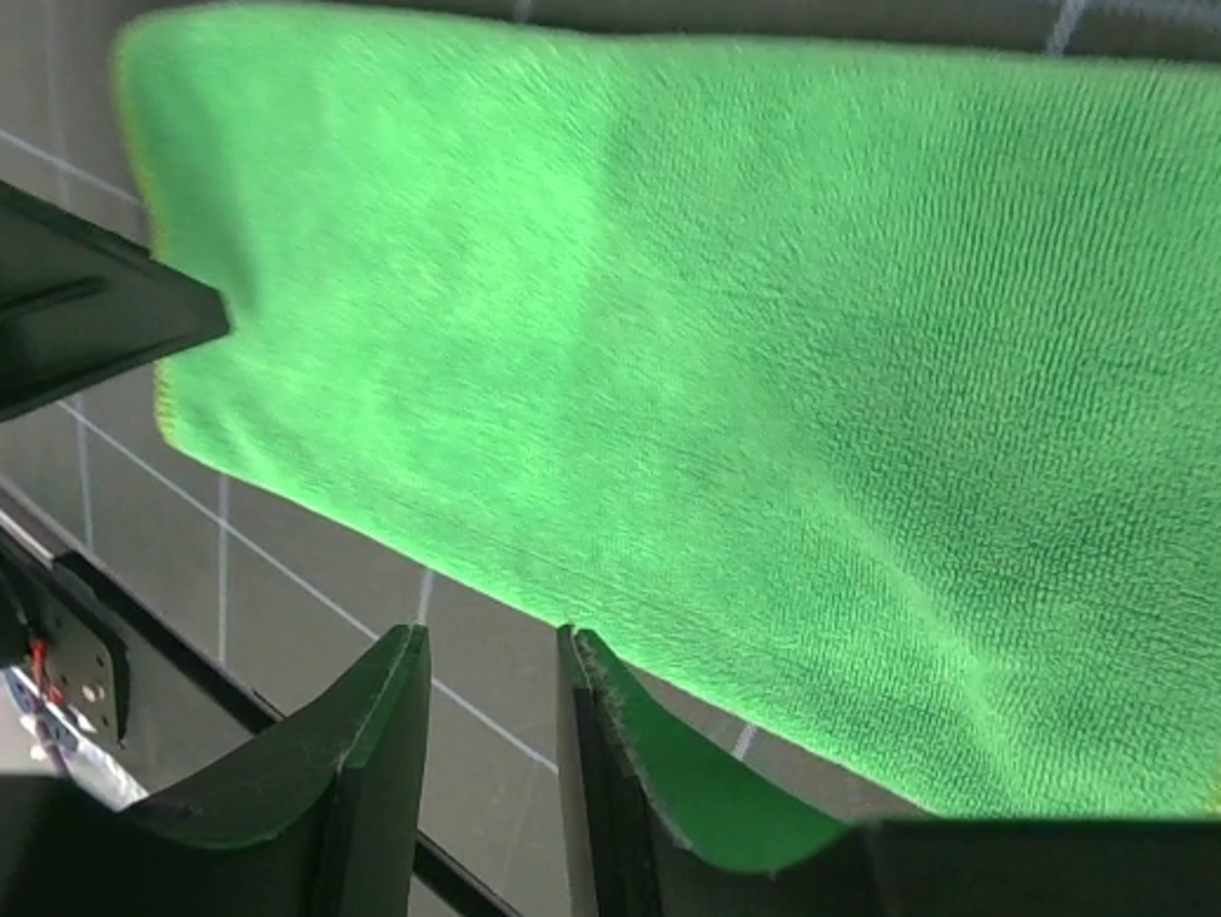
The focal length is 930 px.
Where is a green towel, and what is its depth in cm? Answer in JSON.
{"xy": [819, 371], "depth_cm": 17.1}
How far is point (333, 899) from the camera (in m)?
0.070
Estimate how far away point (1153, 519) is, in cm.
14.5
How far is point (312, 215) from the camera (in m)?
0.244
